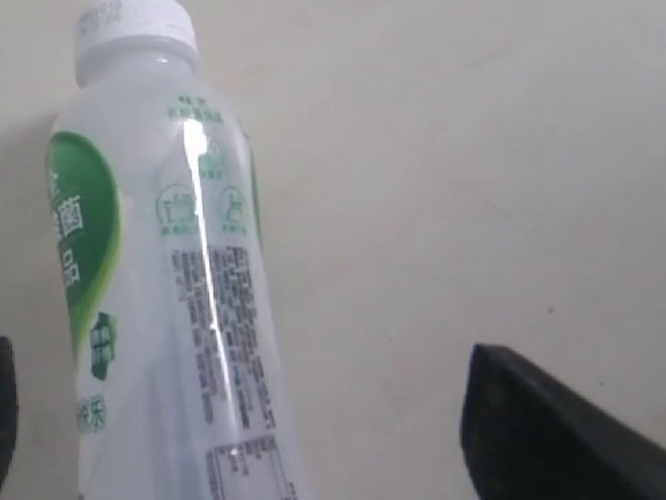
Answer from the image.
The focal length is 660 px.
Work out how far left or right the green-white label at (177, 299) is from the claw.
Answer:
Left by 1.8 cm
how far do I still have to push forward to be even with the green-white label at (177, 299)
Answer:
4.9 cm
